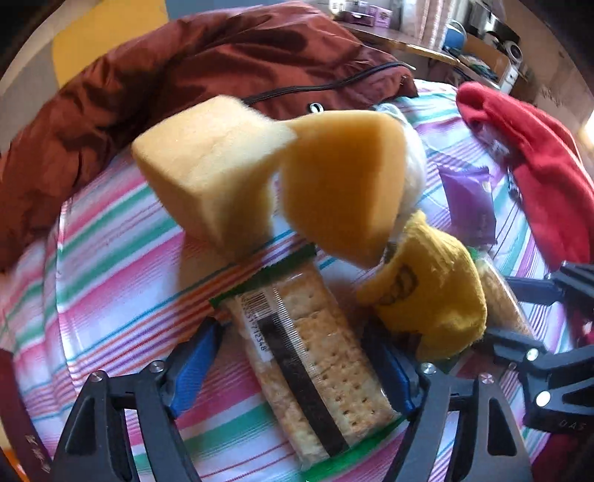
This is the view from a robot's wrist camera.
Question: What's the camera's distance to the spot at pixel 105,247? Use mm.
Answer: 132 millimetres, roughly.

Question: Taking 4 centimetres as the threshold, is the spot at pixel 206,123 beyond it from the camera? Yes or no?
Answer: yes

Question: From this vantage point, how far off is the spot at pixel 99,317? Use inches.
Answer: Looks like 4.4 inches.

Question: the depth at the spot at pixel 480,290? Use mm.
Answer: Somewhere near 71 millimetres.

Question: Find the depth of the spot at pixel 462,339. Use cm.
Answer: The camera is 7.6 centimetres from the spot at pixel 462,339.

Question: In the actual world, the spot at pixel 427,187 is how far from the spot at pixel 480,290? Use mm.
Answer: Estimated: 123 millimetres.

